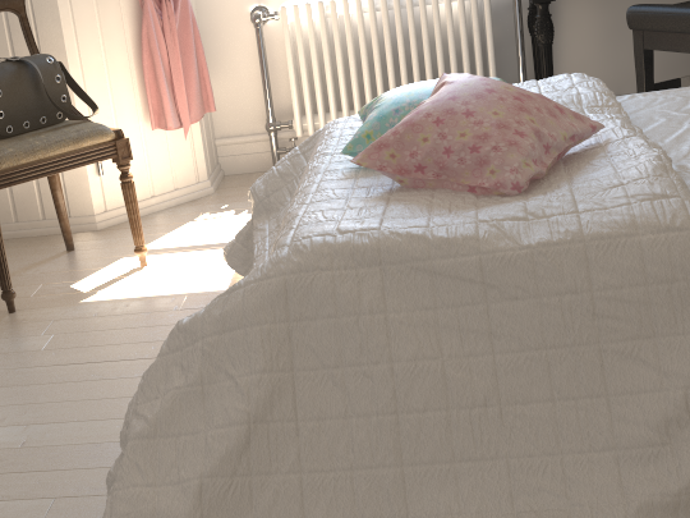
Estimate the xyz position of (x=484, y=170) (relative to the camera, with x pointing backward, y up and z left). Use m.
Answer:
(-2.09, 0.16, -0.25)

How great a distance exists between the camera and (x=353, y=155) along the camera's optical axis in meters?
2.38

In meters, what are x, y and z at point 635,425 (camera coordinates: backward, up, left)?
(-1.78, -0.25, -0.44)

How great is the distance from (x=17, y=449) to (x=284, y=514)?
880 millimetres

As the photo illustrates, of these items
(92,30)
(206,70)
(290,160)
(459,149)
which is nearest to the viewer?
(459,149)

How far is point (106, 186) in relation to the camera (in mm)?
4063

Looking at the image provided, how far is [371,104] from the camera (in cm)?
258

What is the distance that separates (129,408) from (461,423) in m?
0.58

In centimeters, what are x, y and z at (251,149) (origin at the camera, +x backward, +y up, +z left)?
(-460, 45, 39)

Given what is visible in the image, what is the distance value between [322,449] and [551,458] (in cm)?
35

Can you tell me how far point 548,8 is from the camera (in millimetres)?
4082

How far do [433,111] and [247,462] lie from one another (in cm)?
78

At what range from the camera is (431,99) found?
88.4 inches

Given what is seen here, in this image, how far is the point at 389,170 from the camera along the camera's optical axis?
218cm

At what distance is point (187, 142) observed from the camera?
168 inches

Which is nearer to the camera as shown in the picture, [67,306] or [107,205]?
[67,306]

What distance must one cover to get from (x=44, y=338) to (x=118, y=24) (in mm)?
1408

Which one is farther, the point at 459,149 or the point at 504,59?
the point at 504,59

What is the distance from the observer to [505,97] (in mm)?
2182

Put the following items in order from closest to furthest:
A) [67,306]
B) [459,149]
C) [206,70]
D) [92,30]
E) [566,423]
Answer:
[566,423] < [459,149] < [67,306] < [92,30] < [206,70]

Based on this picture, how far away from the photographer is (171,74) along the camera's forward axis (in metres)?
4.11

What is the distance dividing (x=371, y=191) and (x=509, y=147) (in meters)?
0.29

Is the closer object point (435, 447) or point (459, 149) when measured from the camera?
point (435, 447)
